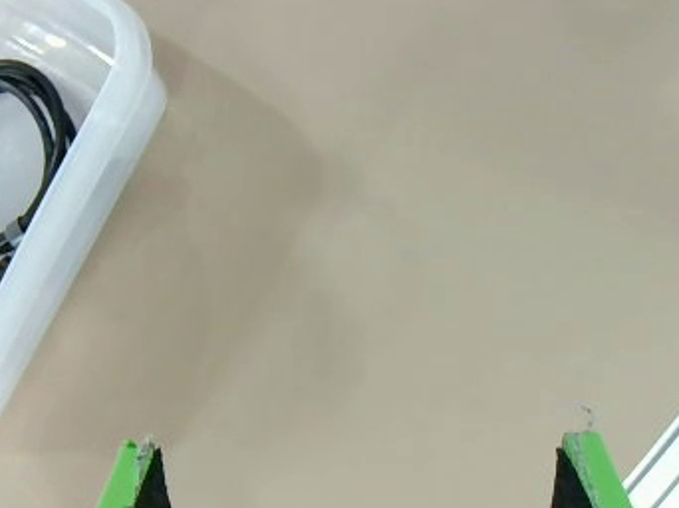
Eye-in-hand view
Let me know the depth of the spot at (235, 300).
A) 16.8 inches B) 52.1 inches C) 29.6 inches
A
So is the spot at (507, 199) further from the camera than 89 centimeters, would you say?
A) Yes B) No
B
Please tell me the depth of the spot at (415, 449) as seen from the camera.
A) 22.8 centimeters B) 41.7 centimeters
B
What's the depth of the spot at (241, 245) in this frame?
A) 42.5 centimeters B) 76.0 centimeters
A
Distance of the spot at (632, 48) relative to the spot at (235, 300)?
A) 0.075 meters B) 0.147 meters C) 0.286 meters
C
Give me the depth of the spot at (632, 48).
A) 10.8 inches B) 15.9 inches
B
